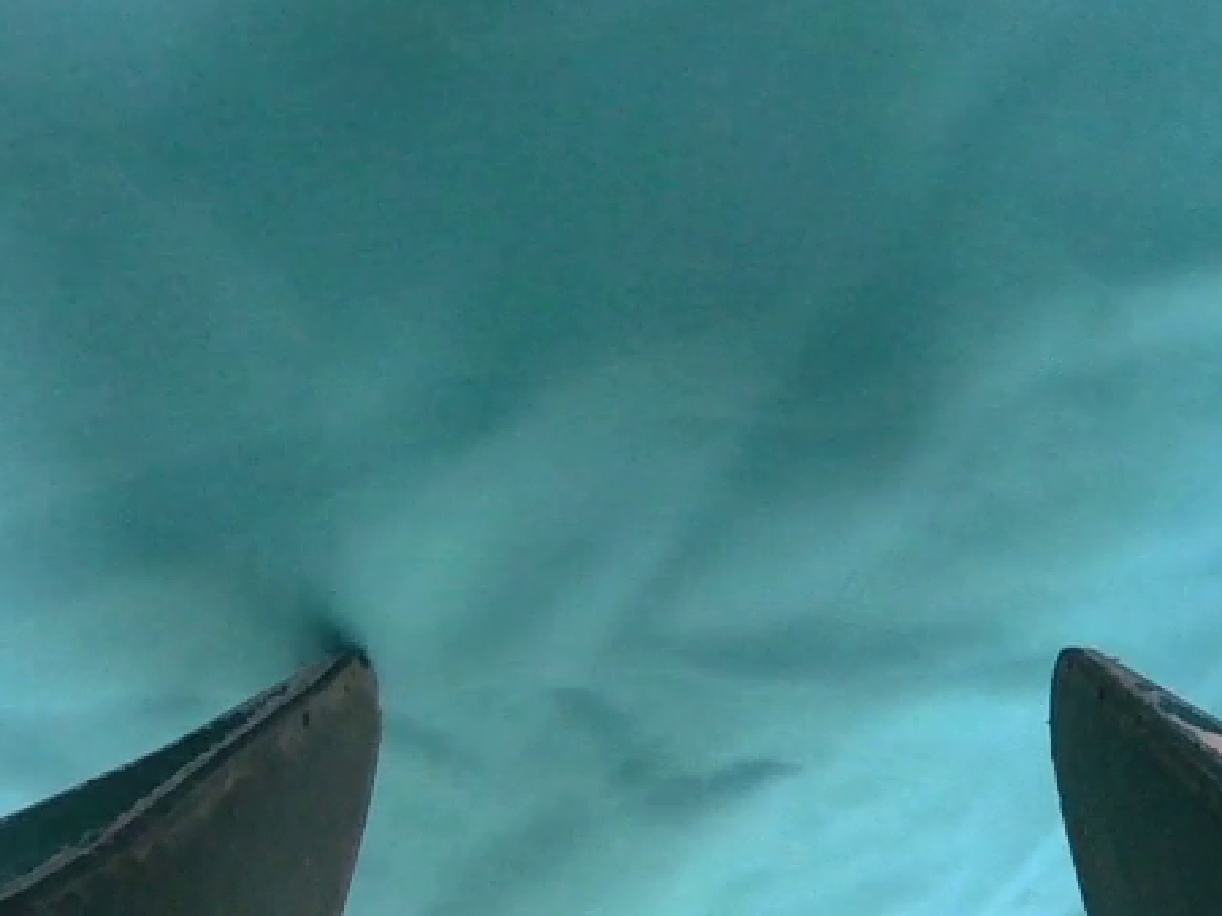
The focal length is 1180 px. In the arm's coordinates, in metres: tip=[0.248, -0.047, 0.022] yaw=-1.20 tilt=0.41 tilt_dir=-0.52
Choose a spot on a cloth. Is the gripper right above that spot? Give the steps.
Cloth: pixel (732, 302)
Where the gripper would land: (670, 604)
Error right in the image ≈ 0.009 m
Error up in the image ≈ 0.045 m
Image right, in the arm's axes = (cos(yaw), sin(yaw)) = (cos(-1.20), sin(-1.20)) = (0.362, -0.932)
Image up, in the arm's axes = (-sin(yaw), cos(yaw)) = (0.932, 0.362)
Move = error right · image right + error up · image up = 0.009 · (0.362, -0.932) + 0.045 · (0.932, 0.362) = (0.045, 0.008) m
Target = tip + move = (0.248, -0.047) + (0.045, 0.008) = (0.293, -0.039) m
Distance to move = √(0.045² + 0.008²) = 0.046 m
Lined up (within 0.02 m)? 0.046 ≥ 0.02, so no
